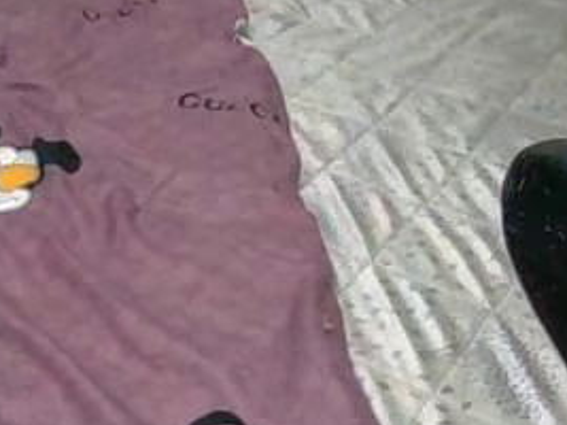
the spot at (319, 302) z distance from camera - 605 millimeters
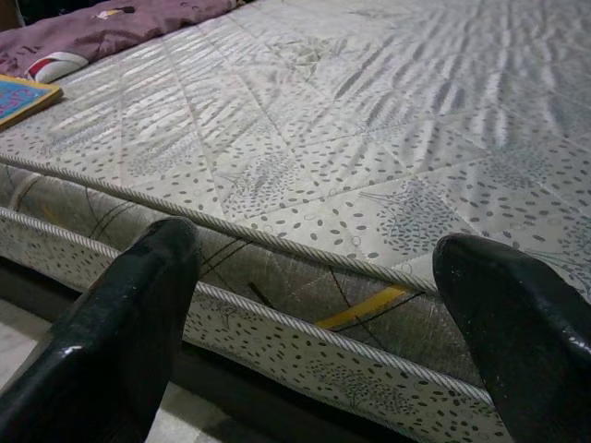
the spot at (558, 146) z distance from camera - 411 millimeters
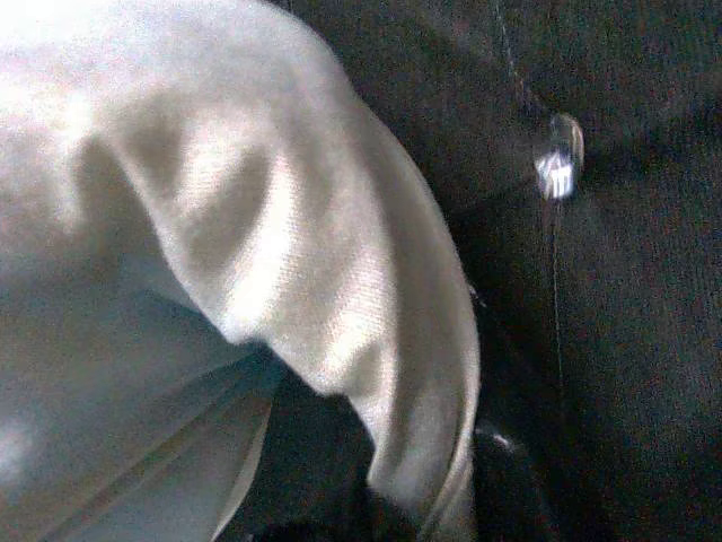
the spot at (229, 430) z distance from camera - 84 millimeters
